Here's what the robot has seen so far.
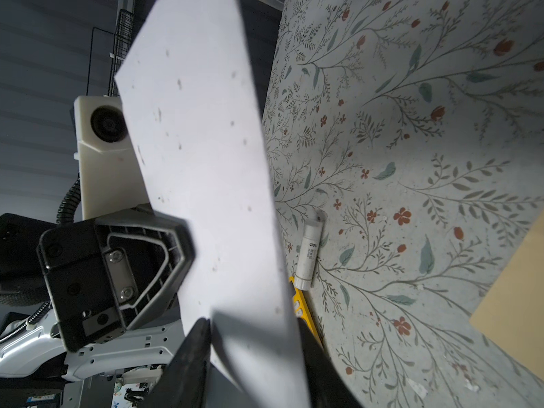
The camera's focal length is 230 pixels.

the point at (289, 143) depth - 47.1 cm
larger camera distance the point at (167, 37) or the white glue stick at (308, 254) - the white glue stick at (308, 254)
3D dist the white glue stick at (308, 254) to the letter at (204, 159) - 28.9 cm
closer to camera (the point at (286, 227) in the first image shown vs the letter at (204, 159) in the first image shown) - the letter at (204, 159) in the first image shown
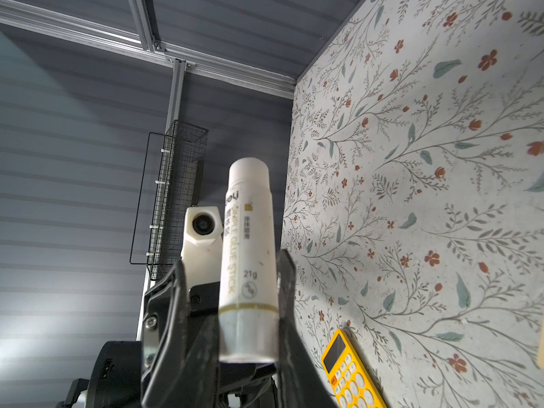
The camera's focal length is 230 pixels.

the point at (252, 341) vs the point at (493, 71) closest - the point at (252, 341)
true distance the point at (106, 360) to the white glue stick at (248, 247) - 20.3 cm
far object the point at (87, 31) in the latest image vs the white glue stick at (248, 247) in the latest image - the point at (87, 31) in the latest image
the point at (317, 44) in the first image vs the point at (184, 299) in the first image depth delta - 31.1 cm
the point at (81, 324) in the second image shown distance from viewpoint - 58.5 cm
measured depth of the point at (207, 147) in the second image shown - 71.9 cm
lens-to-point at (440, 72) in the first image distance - 22.4 cm
